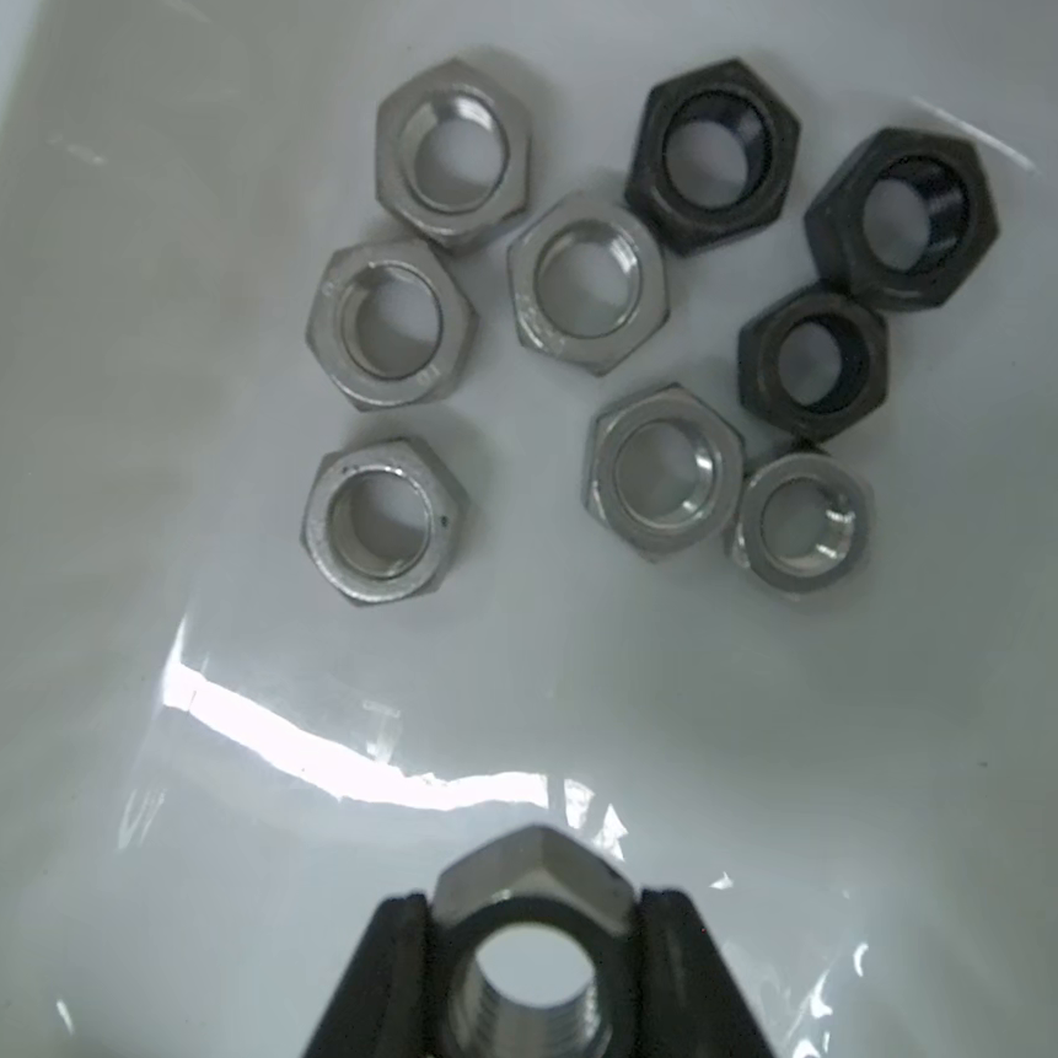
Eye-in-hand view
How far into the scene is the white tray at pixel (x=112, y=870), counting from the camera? 15.1cm
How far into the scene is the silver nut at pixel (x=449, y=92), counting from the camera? 13.2cm
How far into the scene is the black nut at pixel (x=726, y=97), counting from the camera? 12.7cm
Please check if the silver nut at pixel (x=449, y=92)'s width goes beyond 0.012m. Yep
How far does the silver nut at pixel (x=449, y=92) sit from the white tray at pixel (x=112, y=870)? 14.0cm
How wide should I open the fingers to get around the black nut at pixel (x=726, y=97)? 2.4cm
